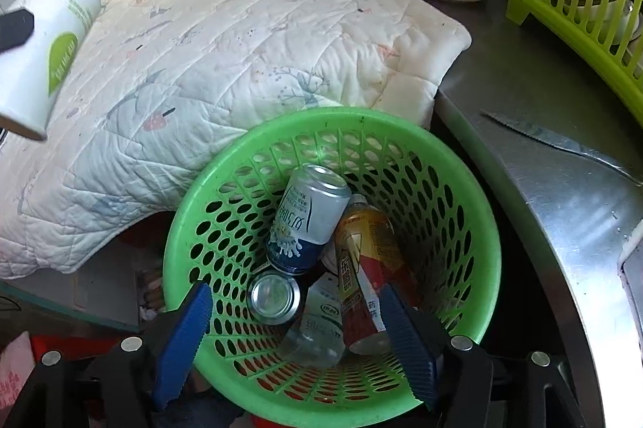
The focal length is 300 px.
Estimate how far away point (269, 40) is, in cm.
28.6
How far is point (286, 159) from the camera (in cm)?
31.1
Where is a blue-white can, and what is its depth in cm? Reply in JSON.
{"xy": [307, 218], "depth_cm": 29.1}
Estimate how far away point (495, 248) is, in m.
0.184
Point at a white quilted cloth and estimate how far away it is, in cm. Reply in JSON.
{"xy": [222, 49], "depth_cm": 29.9}
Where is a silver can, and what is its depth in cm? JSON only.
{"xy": [273, 297], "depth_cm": 32.4}
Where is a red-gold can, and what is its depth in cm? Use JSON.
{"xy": [365, 261], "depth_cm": 26.5}
